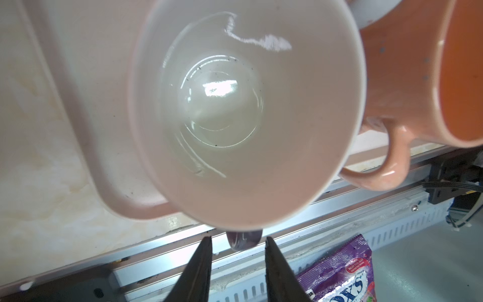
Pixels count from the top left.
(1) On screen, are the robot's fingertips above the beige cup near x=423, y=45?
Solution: no
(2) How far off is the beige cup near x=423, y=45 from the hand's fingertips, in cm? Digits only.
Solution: 11.7
